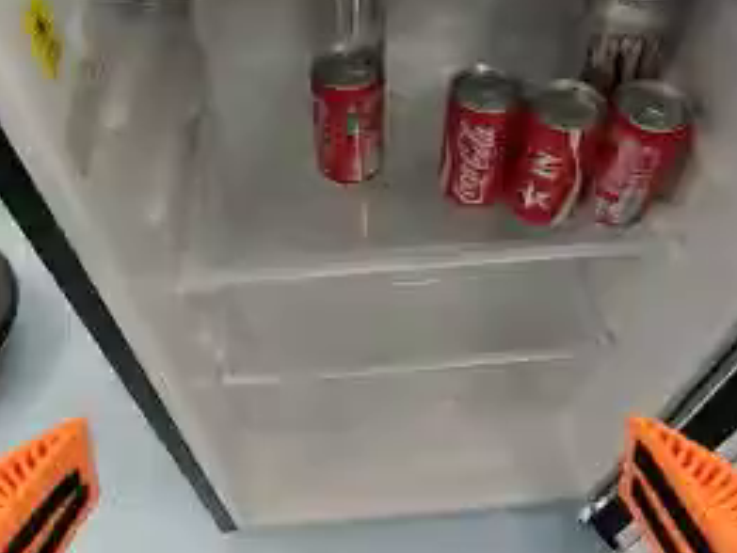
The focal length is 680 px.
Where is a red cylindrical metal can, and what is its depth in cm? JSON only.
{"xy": [484, 97], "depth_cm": 48.1}
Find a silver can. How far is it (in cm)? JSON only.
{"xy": [636, 4], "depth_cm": 45.8}
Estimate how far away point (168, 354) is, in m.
0.466
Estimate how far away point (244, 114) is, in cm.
67.1
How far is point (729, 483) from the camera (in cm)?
14.4
